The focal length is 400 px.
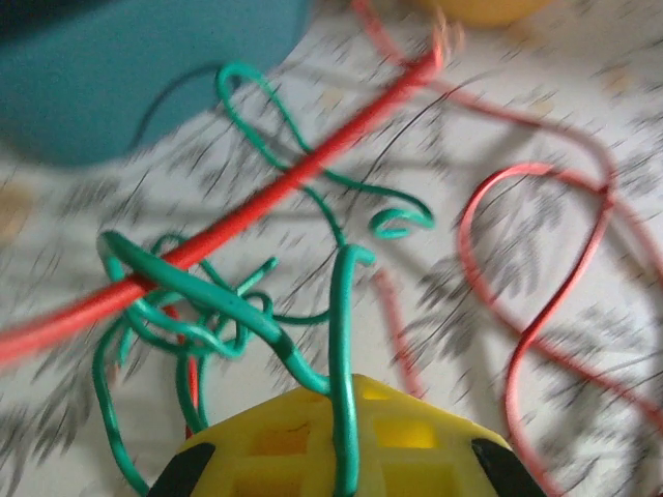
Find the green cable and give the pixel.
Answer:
[207, 300]

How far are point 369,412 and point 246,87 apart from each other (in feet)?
0.479

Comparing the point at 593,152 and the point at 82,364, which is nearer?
the point at 82,364

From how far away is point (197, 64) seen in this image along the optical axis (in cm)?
13.8

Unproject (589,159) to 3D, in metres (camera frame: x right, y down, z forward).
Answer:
(0.102, -0.036, 0.160)

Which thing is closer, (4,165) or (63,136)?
(63,136)

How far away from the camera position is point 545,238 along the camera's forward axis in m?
0.148

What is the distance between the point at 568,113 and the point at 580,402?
0.115 meters

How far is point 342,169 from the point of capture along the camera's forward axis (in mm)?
159

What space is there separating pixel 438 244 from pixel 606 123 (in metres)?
0.093

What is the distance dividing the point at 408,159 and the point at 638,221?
89mm

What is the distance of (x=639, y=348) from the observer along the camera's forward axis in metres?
0.134

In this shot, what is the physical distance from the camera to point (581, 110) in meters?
0.169

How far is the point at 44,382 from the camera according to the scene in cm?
13.0

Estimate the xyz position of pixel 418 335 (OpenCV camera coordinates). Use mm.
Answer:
(28, 29, 136)

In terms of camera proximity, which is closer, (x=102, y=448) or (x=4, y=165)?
(x=102, y=448)

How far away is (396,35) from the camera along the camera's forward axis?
7.24 inches

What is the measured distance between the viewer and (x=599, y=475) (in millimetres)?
120
